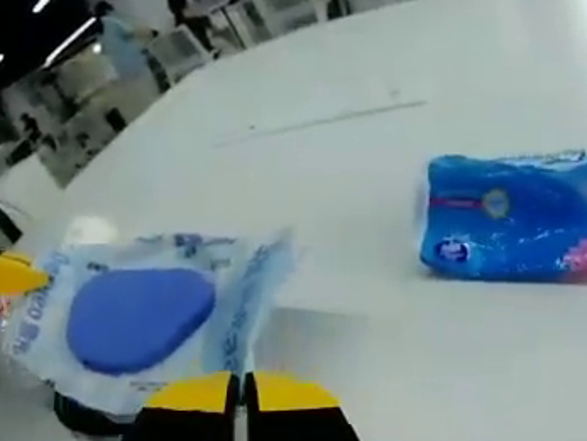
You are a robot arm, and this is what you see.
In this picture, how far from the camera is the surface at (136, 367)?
~16 cm
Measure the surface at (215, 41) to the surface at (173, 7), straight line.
~50 cm
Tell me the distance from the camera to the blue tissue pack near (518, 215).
~19 cm
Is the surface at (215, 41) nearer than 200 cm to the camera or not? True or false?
false
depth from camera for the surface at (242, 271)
~19 cm
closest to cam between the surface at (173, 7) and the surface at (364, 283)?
the surface at (364, 283)
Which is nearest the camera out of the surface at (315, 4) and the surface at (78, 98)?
the surface at (315, 4)
